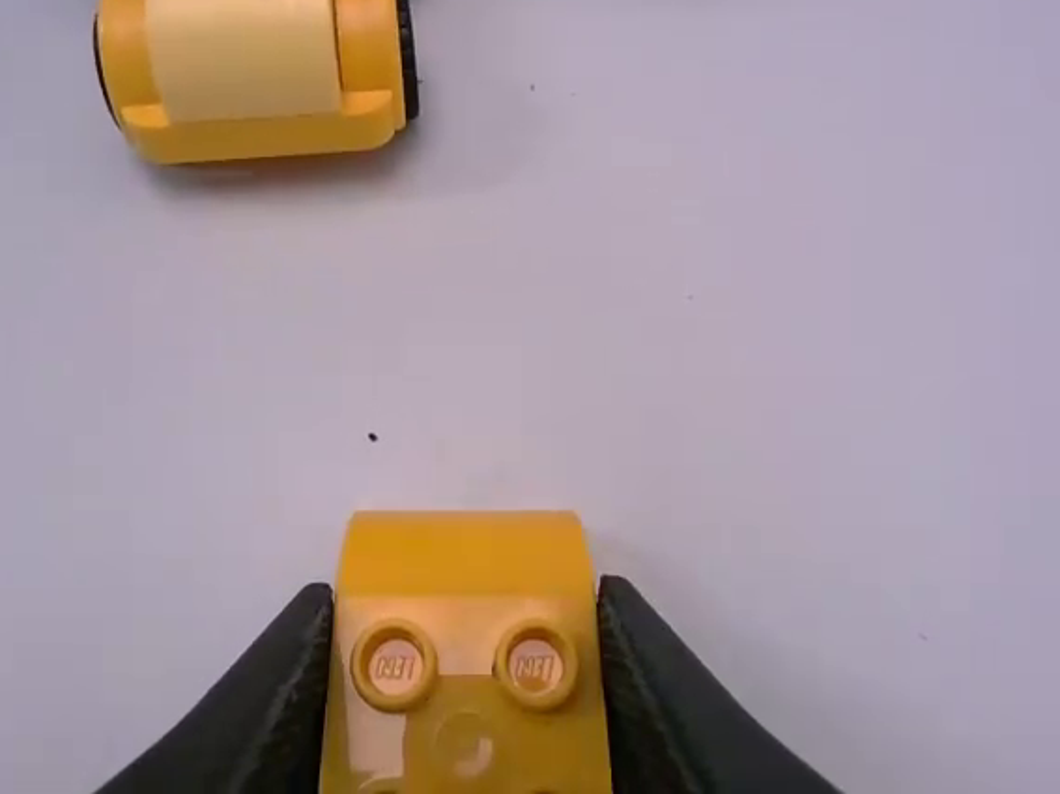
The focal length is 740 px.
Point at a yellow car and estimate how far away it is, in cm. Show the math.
Location: (251, 36)
Edges: (94, 30), (410, 30)
Size in the image = 410 - 94 = 316 px
Real size ≈ 6.0 cm
Distance = focal length · real size / size in the image = 740 · 6.0 / 316 = 14.1 cm
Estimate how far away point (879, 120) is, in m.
0.17
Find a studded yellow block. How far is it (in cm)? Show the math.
Location: (464, 680)
Edges: (335, 652), (597, 652)
Size in the image = 597 - 335 = 262 px
Real size ≈ 3.0 cm
Distance = focal length · real size / size in the image = 740 · 3.0 / 262 = 8.5 cm
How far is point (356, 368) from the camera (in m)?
0.13
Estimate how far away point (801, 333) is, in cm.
13.8
